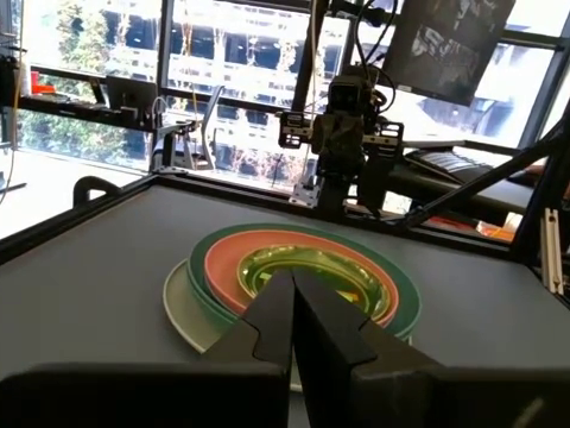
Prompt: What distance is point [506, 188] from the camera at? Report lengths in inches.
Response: The depth is 40.4 in.

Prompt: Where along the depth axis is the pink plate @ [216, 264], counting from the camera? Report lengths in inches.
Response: Close to 15.9 in.

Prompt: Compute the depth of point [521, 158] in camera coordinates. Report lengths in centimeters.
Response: Roughly 70.5 cm from the viewpoint.

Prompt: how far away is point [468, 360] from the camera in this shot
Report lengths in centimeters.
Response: Close to 42.4 cm.

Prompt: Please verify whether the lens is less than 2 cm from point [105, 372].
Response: no

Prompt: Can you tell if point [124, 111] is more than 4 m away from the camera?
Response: no

